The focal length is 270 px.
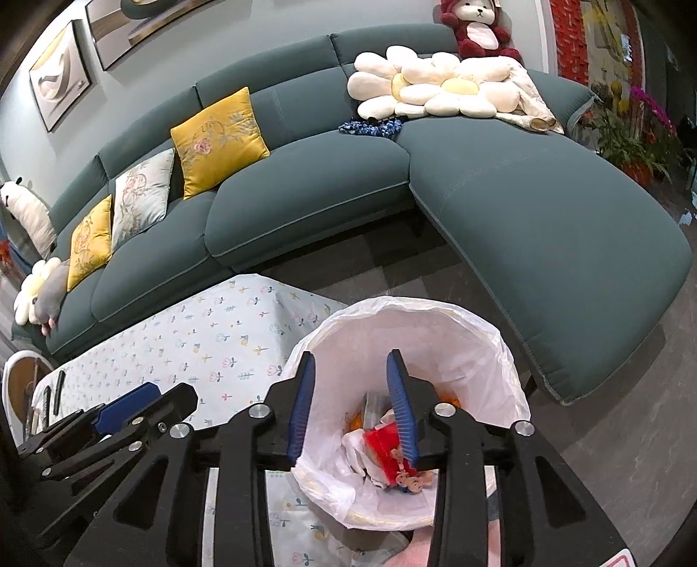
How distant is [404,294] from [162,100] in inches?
60.41

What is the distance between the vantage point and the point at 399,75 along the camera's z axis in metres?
0.928

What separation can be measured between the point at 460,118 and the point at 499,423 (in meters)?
1.006

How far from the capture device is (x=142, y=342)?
0.420m

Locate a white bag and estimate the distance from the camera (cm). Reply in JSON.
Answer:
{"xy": [414, 305], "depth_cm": 30.3}

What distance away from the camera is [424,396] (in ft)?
0.287

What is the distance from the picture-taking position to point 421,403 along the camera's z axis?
0.275 ft

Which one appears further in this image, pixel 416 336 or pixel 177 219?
pixel 177 219

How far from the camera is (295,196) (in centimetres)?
75.6

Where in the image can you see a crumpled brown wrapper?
(414, 482)

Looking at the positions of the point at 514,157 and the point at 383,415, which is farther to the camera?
the point at 514,157

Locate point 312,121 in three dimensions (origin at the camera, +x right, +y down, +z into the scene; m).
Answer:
(-0.171, -0.766, 1.021)

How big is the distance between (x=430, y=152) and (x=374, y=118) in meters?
0.441

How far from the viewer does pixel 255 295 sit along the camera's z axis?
0.417 m

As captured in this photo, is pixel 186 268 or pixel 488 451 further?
pixel 186 268

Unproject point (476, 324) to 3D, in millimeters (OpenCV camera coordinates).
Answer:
(136, 34, 269)

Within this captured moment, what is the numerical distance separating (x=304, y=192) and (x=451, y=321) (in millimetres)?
622

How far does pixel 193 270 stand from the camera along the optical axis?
2.602ft

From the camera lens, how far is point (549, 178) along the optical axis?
0.485 m
